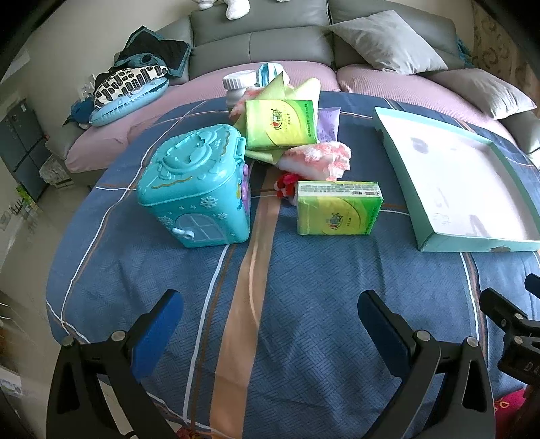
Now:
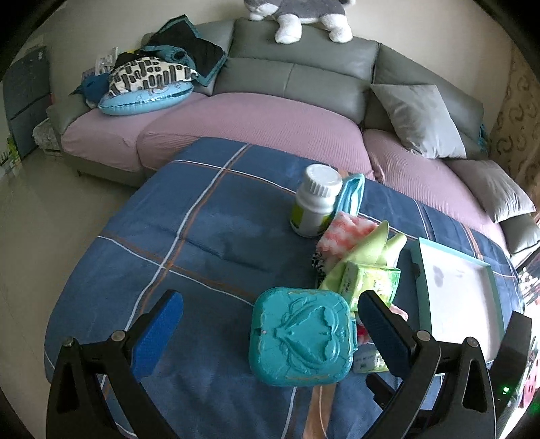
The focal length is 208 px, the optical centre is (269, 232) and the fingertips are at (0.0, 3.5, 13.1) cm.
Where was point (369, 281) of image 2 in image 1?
[262, 109]
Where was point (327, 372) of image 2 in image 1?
[191, 174]
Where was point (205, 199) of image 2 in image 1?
[164, 137]
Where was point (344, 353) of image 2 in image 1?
[215, 155]
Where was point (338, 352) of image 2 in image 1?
[207, 156]
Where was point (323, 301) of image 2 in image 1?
[204, 129]
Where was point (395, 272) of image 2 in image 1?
[302, 102]
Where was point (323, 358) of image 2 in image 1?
[189, 162]
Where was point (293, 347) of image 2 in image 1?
[165, 162]
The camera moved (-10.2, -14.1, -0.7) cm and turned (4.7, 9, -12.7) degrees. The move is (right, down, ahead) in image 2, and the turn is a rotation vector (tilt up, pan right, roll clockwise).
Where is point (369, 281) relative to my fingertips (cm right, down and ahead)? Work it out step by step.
Same point in image 1: (262, 109)
Lens distortion: too large to triangulate
Estimated depth ≈ 17.4 cm
Right of the camera ≈ 9.4 cm
Down from the camera ≈ 4.5 cm
From the fingertips = (right, down, depth) - fingertips = (9.4, 4.5, 17.4) - (0.0, 3.5, 13.1) = (9.4, 1.0, 4.3) cm
Between the fingers? no
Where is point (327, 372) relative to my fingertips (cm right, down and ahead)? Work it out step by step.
Same point in image 1: (191, 174)
Lens distortion: too large to triangulate
Estimated depth ≈ 12.2 cm
Right of the camera ≈ 4.3 cm
Down from the camera ≈ 10.2 cm
From the fingertips = (right, down, depth) - fingertips = (4.3, 10.2, 12.2) - (0.0, 3.5, 13.1) = (4.3, 6.7, -0.9) cm
Between the fingers? no
